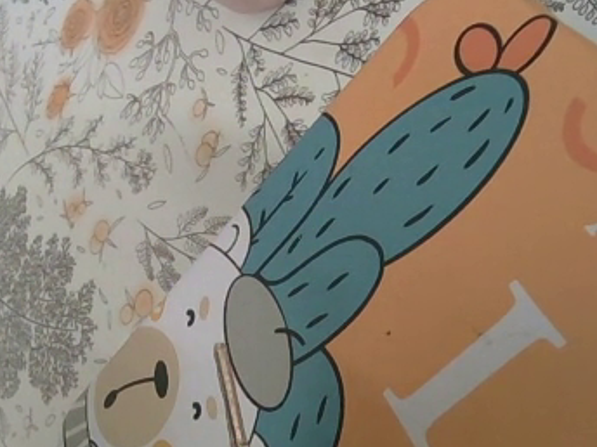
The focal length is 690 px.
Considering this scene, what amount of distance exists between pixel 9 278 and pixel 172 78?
0.461ft

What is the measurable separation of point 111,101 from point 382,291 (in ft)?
0.786

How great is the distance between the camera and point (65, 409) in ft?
0.905

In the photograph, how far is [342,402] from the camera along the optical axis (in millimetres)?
97

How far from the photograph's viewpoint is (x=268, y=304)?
0.113 m

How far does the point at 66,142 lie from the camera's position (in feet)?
1.069

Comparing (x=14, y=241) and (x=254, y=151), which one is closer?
(x=254, y=151)

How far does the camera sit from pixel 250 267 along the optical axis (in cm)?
11.8

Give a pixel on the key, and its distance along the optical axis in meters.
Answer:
(233, 409), 0.110 meters

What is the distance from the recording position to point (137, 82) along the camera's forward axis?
29.5cm

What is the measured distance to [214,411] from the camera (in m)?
0.117

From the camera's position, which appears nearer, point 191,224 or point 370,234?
point 370,234

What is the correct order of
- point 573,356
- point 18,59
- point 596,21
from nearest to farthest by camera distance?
1. point 573,356
2. point 596,21
3. point 18,59

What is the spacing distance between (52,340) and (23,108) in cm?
14.2

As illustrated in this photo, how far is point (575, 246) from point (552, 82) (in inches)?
0.83

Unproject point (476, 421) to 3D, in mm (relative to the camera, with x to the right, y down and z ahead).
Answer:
(21, 24, 82)

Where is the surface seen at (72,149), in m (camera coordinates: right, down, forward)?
(-0.107, -0.035, 0.322)

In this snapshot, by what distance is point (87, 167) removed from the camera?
1.011ft
